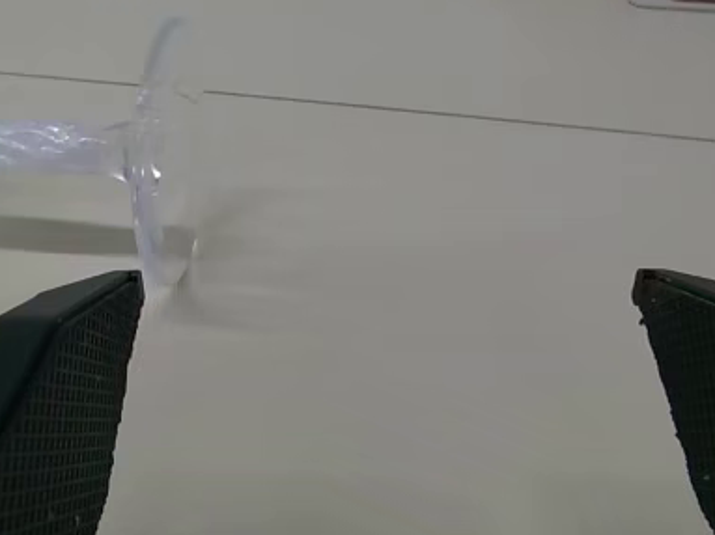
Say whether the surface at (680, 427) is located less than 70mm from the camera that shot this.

No.

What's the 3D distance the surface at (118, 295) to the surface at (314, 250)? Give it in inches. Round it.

Around 5in, point to point.

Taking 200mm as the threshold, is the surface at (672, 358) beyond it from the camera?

No.

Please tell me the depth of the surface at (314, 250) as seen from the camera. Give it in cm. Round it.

I'd say 23cm.

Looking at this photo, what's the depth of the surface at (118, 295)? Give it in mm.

The surface at (118, 295) sits about 91mm away.

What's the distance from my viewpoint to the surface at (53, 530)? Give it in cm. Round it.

Depth: 7cm.

